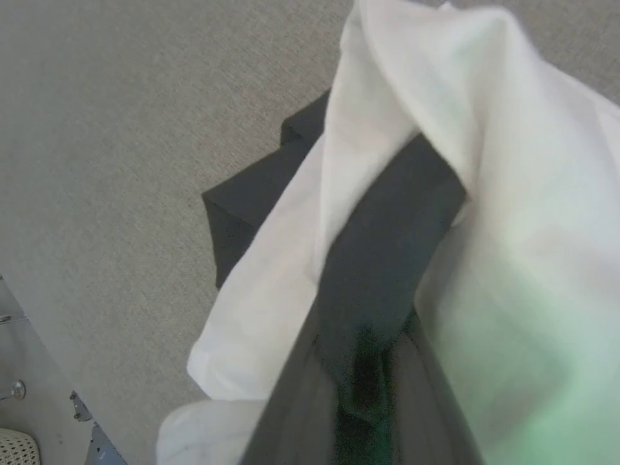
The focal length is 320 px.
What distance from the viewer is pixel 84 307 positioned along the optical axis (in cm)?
21.0

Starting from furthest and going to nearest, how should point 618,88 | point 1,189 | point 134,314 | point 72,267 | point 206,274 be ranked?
point 1,189 → point 72,267 → point 134,314 → point 206,274 → point 618,88

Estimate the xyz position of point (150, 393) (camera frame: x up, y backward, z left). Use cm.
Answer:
(-8.9, -18.4, 8.7)

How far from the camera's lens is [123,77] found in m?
0.208

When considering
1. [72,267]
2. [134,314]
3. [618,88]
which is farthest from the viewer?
[72,267]

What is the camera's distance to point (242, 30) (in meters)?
0.175

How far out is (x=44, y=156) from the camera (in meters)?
0.234

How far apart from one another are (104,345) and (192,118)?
5.66 inches

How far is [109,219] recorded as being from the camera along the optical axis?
0.662 ft

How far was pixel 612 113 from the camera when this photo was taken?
106 millimetres

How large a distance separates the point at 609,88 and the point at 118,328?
26.9cm

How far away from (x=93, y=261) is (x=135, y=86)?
109 millimetres

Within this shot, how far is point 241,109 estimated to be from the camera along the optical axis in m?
0.168

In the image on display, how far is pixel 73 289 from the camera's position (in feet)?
0.706

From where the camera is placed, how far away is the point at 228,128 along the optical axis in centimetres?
17.0

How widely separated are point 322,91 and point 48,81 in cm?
21.6

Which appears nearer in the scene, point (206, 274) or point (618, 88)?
point (618, 88)

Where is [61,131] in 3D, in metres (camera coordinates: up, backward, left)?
(0.068, -0.228, 0.167)

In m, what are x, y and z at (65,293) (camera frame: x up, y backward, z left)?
(-0.039, -0.219, 0.156)

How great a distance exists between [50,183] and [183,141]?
0.117 metres

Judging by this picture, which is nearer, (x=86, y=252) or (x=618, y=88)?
(x=618, y=88)

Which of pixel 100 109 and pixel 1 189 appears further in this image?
pixel 1 189

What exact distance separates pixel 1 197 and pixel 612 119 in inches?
14.82
